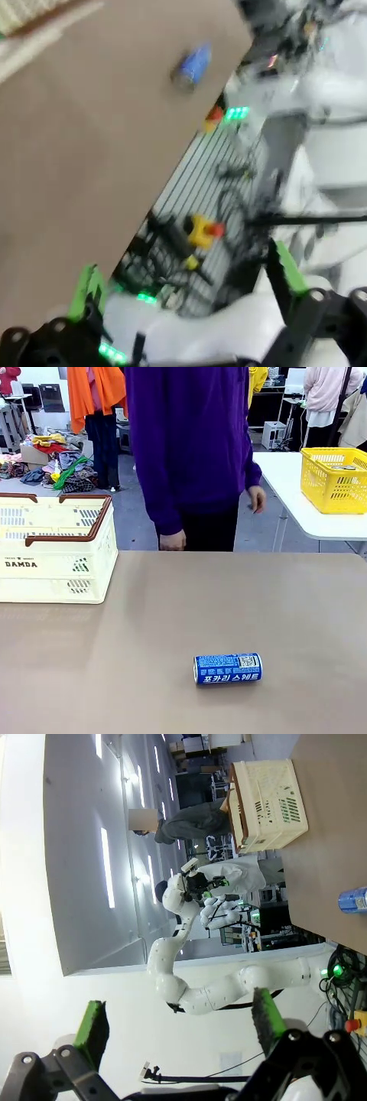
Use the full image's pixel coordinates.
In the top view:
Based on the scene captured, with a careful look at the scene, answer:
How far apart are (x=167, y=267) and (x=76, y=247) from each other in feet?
1.145

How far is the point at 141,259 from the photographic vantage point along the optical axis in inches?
25.71

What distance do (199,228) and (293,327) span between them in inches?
28.18

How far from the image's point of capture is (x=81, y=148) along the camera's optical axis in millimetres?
438

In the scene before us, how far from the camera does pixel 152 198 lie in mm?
550

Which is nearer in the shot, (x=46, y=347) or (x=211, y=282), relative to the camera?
(x=46, y=347)

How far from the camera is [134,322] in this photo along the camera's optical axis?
1.711ft

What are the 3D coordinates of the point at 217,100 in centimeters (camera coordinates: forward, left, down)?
(98.6, -11.6, -27.9)

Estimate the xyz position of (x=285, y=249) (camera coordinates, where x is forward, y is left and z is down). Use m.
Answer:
(0.131, -0.047, 0.030)

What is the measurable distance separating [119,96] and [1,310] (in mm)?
391

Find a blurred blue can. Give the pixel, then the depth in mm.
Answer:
(191,64), 605 mm

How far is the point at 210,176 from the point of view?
0.933 m

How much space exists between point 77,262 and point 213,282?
504 mm

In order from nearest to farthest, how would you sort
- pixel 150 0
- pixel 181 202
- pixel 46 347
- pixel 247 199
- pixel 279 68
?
pixel 46 347
pixel 150 0
pixel 181 202
pixel 247 199
pixel 279 68

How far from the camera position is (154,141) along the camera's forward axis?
0.565m

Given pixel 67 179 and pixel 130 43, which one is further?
pixel 130 43

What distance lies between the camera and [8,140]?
0.346 m

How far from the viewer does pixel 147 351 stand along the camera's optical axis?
0.465 metres
